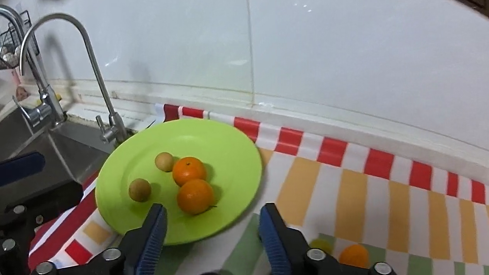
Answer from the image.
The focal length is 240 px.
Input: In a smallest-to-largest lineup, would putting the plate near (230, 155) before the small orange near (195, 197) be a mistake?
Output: yes
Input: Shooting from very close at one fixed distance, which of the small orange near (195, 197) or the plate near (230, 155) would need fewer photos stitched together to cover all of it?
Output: the small orange
